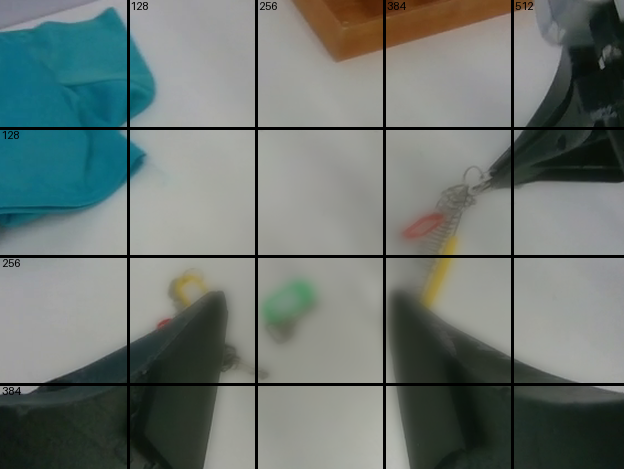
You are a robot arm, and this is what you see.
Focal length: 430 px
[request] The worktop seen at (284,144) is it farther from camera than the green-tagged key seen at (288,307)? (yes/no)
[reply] yes
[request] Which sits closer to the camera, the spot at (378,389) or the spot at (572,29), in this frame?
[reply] the spot at (572,29)
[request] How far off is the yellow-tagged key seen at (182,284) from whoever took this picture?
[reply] 0.378m
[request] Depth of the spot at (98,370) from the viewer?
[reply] 0.083m
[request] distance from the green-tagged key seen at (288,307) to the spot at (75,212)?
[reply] 0.217m
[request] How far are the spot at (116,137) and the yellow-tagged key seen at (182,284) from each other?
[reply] 0.166m
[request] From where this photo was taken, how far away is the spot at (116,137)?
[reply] 0.423m
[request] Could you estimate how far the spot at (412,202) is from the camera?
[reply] 0.452m
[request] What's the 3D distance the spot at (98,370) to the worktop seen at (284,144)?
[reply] 0.401m
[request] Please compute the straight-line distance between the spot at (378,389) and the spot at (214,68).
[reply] 0.393m
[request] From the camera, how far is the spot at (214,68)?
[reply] 0.502m
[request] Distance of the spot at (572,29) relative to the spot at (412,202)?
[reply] 0.303m
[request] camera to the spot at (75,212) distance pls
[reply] 0.399m
